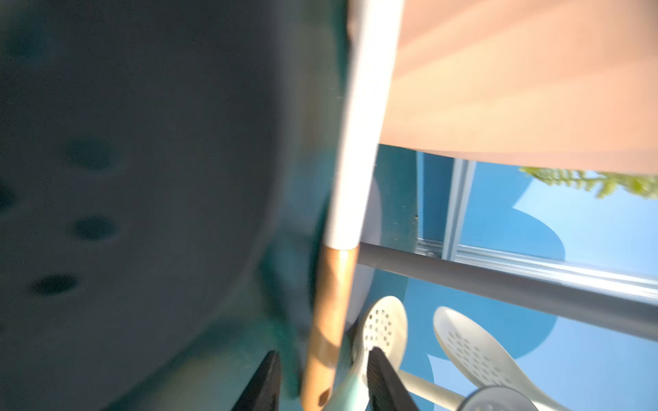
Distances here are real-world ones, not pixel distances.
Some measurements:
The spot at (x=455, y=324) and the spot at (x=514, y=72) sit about 0.259 metres from each other.
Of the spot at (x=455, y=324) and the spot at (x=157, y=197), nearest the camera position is the spot at (x=157, y=197).
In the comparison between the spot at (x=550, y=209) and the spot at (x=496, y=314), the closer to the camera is the spot at (x=550, y=209).
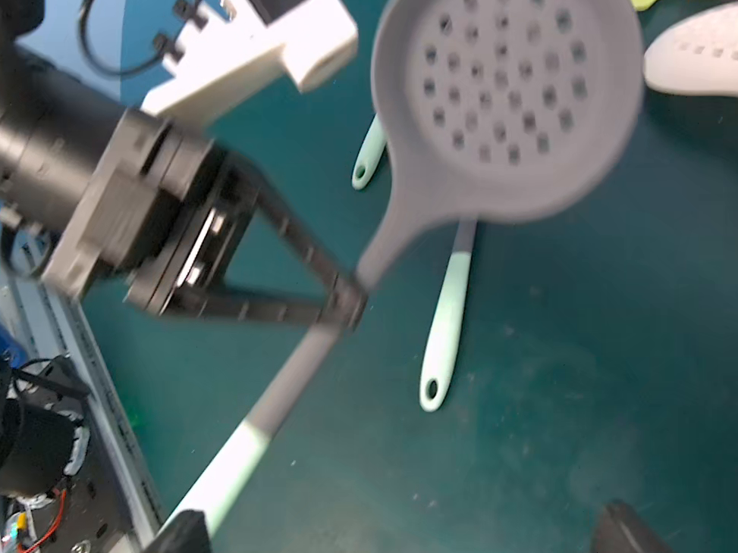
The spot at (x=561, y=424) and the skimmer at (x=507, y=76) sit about 0.195 metres from each other.
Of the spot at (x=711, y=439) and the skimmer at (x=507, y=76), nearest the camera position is the skimmer at (x=507, y=76).
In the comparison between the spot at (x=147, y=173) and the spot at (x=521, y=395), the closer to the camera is the spot at (x=147, y=173).
